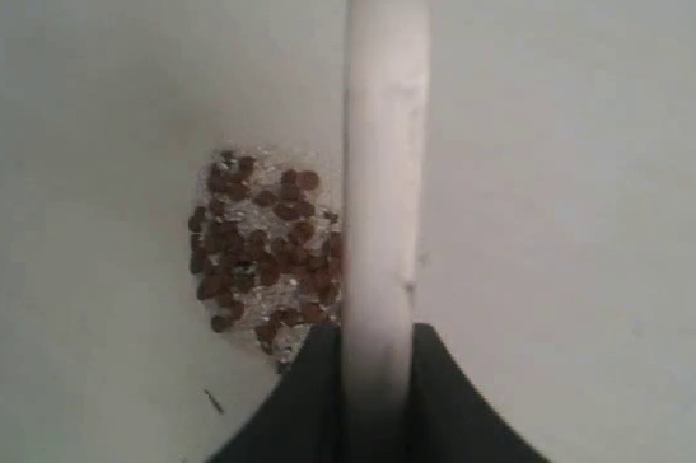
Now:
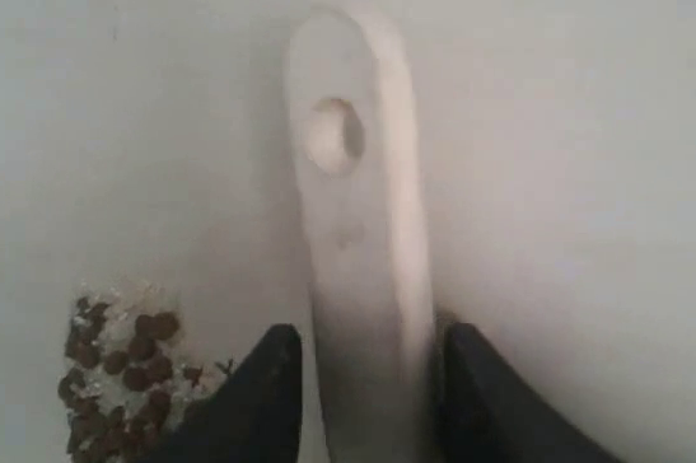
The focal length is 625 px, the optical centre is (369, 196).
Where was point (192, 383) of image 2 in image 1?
[331, 222]
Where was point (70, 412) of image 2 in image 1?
[199, 234]
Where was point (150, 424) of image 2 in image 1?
[290, 244]
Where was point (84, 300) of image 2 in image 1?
[229, 153]
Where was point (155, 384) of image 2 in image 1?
[302, 218]
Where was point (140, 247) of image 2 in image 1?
[298, 121]
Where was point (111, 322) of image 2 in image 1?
[259, 171]
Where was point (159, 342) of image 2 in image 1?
[304, 191]
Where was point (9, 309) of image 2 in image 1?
[139, 150]
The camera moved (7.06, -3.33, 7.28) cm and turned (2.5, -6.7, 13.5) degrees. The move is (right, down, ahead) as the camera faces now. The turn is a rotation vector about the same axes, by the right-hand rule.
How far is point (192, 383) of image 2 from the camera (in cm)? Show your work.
In image 1: (331, 222)
Lens distortion: small
With the camera's turn undone = (331, 222) rotated by (-2.5, 6.7, -13.5) degrees = (414, 249)
Disparity in x = 414 - 192 = 222 px
Pixels from centre = 414 - 369 = 45 px
Depth = (focal length * move right - pixels from centre * move ahead) / disparity = (625 * 7.06 - 45 * 7.28) / 222 = (4412.5 - 327.6) / 222 = 4084.9 / 222 = 18.4 cm
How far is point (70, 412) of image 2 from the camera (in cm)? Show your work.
In image 1: (199, 234)
Lens distortion: small
With the camera's turn undone = (199, 234) rotated by (-2.5, 6.7, -13.5) degrees = (290, 290)
Disparity in x = 290 - 70 = 220 px
Pixels from centre = 290 - 369 = -79 px
Depth = (focal length * move right - pixels from centre * move ahead) / disparity = (625 * 7.06 - (-79) * 7.28) / 220 = (4412.5 - (-575.12)) / 220 = 4987.62 / 220 = 22.7 cm
